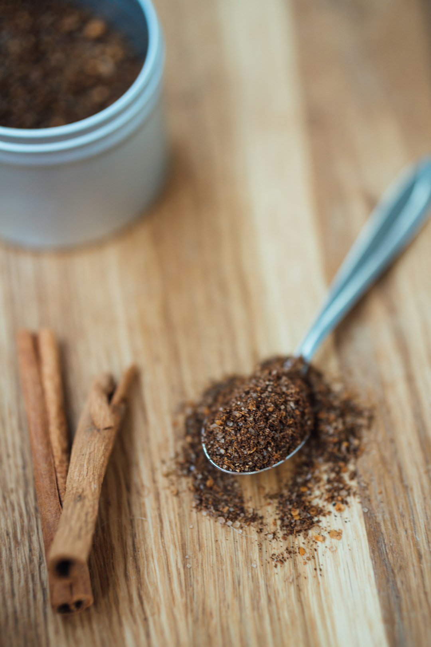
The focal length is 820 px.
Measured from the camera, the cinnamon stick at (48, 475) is 22.2 centimetres away.
